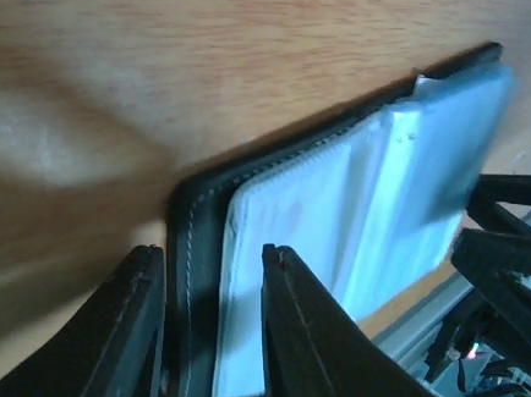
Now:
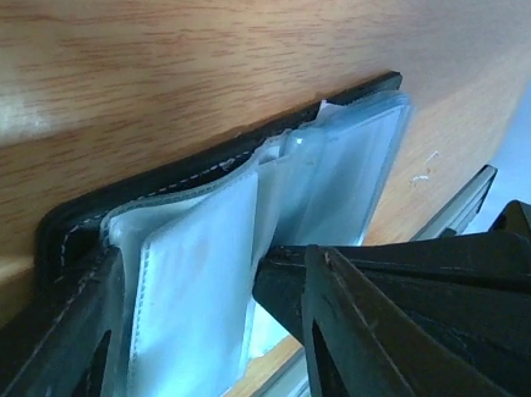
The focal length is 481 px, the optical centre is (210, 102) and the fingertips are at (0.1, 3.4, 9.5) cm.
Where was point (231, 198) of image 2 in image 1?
[325, 167]
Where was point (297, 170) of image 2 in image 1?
[396, 144]
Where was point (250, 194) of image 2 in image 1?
[343, 164]
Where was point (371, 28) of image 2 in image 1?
[474, 13]
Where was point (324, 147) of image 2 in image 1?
[422, 120]
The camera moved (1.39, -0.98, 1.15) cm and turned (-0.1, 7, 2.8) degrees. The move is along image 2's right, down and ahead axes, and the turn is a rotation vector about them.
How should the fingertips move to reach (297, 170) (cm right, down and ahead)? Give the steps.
In image 1: (396, 144)
Lens distortion: small
Corrected for the turn = (396, 144) rotated by (0.1, -7, -2.8) degrees = (333, 134)
Parallax in x = 333 − 297 = 36 px
Pixels from centre = 333 − 210 = 123 px
Depth = (focal length × move right − pixels from centre × move ahead) / parallax = (481 × 1.39 − 123 × 1.15) / 36 = (668.59 − 141.45) / 36 = 527.14 / 36 = 14.6 cm
Right of the camera = (x − centre x) × depth / focal length = (297 − 210) × 14.6 / 481 = 2.6 cm
Down from the camera = (y − centre y) × depth / focal length = (170 − 102) × 14.6 / 481 = 2.1 cm
Offset = (right, down, depth) − fingertips = (2.6, 2.1, 14.6) − (0.1, 3.4, 9.5) = (2.5, -1.3, 5.1) cm
Would closing now pinch that exact spot? no
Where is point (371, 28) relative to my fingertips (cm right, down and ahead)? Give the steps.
In image 1: (474, 13)
Lens distortion: small
Corrected for the turn = (474, 13) rotated by (0.1, -7, -2.8) degrees = (398, 6)
Parallax in x = 398 − 371 = 27 px
Pixels from centre = 398 − 210 = 188 px
Depth = (focal length × move right − pixels from centre × move ahead) / parallax = (481 × 1.39 − 188 × 1.15) / 27 = (668.59 − 216.2) / 27 = 452.39 / 27 = 16.8 cm
Right of the camera = (x − centre x) × depth / focal length = (371 − 210) × 16.8 / 481 = 5.6 cm
Down from the camera = (y − centre y) × depth / focal length = (28 − 102) × 16.8 / 481 = -2.6 cm
Offset = (right, down, depth) − fingertips = (5.6, -2.6, 16.8) − (0.1, 3.4, 9.5) = (5.5, -6.0, 7.3) cm
Would closing now pinch that exact spot? no
